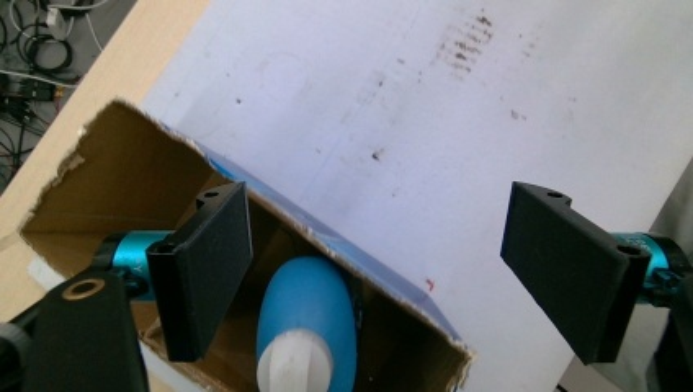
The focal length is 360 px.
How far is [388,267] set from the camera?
13.52 inches

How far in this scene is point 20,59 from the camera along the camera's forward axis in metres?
1.072

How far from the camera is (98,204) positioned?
0.249 m

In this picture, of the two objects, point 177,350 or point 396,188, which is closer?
point 177,350

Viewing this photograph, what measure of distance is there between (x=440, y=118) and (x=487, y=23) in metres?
0.113

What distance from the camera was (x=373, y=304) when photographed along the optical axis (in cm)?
33.6

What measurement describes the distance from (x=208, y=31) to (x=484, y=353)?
431mm

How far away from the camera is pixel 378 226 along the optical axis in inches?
13.73

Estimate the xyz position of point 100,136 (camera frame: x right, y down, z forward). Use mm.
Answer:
(-151, -37, 216)

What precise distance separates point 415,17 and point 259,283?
31.5 centimetres

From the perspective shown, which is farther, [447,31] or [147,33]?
[147,33]

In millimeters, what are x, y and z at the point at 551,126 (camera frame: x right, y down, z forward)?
(203, -69, 350)

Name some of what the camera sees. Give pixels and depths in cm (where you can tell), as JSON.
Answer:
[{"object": "box", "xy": [123, 173], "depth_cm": 25.4}, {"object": "bottle", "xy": [306, 327]}]

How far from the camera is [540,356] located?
0.328m

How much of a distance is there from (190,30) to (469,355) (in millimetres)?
404

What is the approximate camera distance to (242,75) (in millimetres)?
373

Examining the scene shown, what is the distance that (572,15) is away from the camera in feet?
1.181

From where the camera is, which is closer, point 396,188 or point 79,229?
point 79,229
